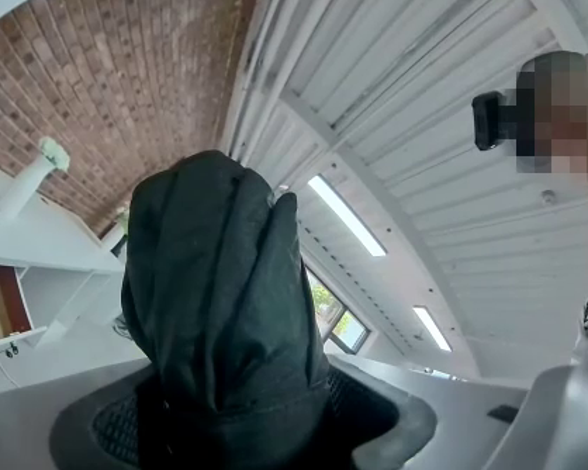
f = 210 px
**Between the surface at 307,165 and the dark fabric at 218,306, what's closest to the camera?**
the dark fabric at 218,306

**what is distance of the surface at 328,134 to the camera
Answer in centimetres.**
201.9 cm

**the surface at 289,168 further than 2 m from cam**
yes

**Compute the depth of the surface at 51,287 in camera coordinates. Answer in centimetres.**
64.4 cm

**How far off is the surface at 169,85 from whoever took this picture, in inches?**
43.5 in

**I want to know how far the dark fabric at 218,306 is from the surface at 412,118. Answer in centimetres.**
199.0 cm

